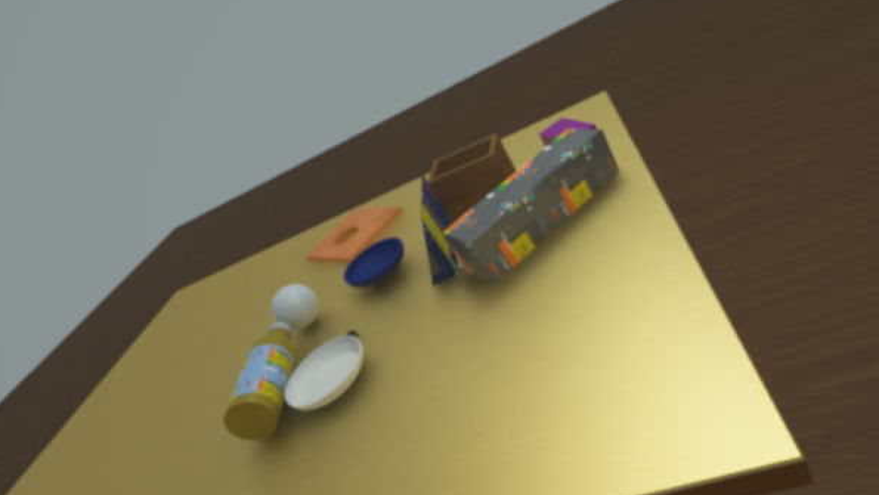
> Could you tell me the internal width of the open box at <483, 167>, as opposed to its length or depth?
0.064 m.
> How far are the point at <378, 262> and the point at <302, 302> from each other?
0.136 m.
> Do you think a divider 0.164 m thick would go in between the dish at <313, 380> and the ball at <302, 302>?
Nope.
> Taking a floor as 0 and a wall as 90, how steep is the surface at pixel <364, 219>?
1°.
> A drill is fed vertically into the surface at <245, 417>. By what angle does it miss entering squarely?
90°.
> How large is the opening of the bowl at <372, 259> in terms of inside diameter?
0.096 m.
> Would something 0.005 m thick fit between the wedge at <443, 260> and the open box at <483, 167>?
Yep.
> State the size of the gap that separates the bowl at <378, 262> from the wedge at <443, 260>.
0.042 m.
